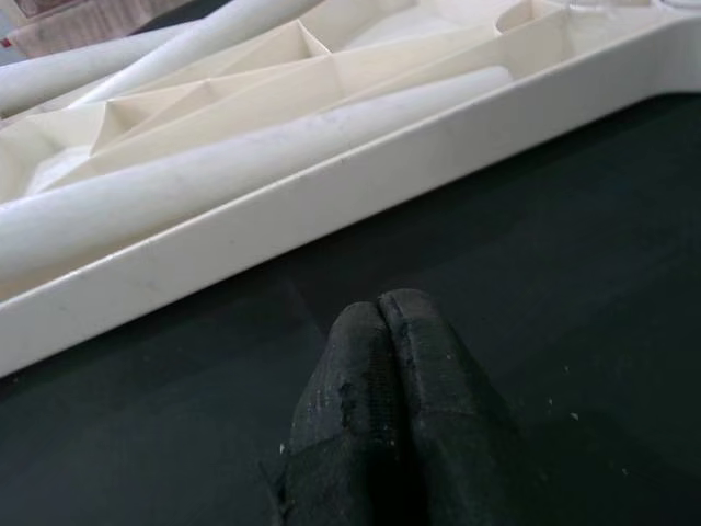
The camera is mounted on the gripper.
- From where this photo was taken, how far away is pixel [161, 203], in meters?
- 0.180 m.
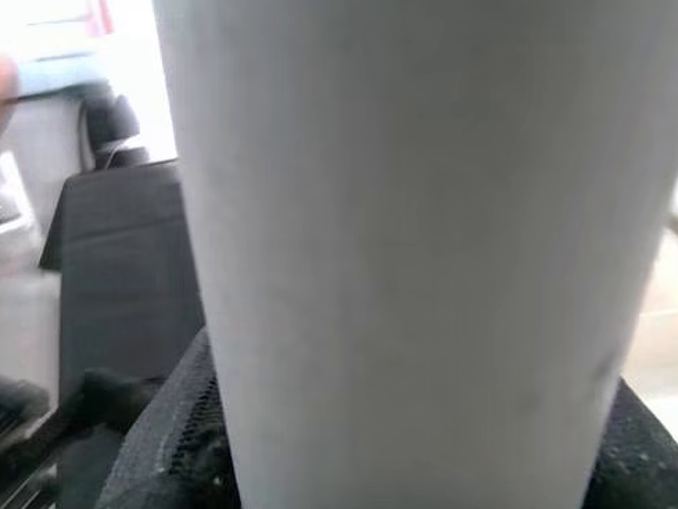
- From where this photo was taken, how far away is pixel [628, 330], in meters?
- 0.058 m.
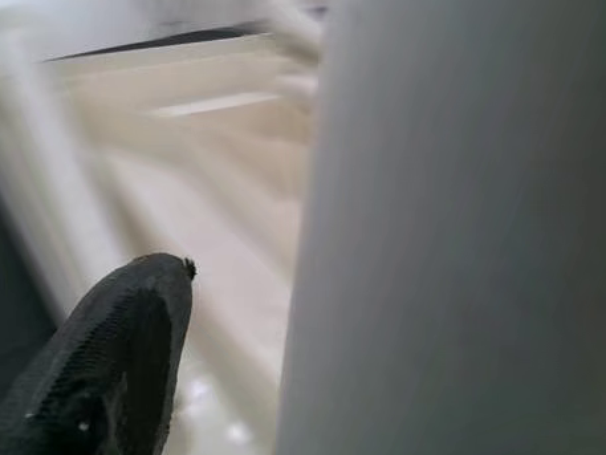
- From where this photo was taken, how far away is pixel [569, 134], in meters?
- 0.040 m.
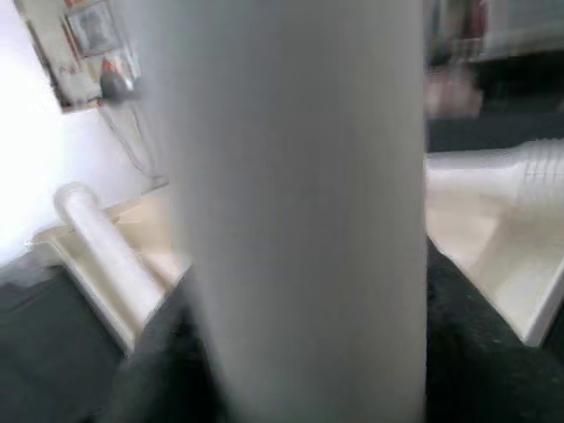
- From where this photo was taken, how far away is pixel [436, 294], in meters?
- 0.065 m.
